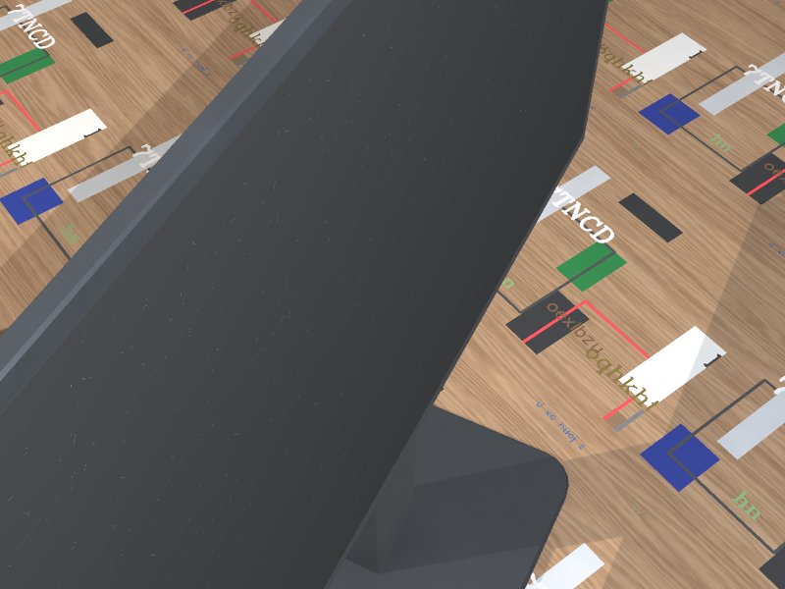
- larger camera distance the point at (x=754, y=124) or the point at (x=657, y=560): the point at (x=754, y=124)
- the point at (x=28, y=74) vs the point at (x=358, y=123) farther: the point at (x=28, y=74)
- the point at (x=358, y=123) to the point at (x=657, y=560) straight line: 47.5 centimeters
- the point at (x=685, y=23) depth value: 110.9 centimeters
- the point at (x=609, y=4) depth (from camera): 112.8 centimeters
